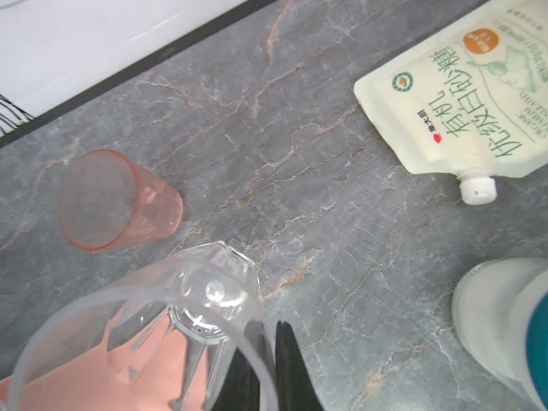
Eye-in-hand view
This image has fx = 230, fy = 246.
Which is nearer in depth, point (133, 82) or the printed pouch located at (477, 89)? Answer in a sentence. Comparing point (133, 82) and the printed pouch located at (477, 89), the smaller distance from the camera belongs to the printed pouch located at (477, 89).
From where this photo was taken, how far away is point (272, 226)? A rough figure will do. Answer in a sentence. Point (272, 226) is at a depth of 23 centimetres.
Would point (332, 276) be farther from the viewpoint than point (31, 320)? no
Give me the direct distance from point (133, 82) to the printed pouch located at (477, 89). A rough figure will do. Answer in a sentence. In the real scene, point (133, 82) and the printed pouch located at (477, 89) are separated by 36 centimetres, point to point.
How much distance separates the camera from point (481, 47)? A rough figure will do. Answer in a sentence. Point (481, 47) sits 20 centimetres from the camera.
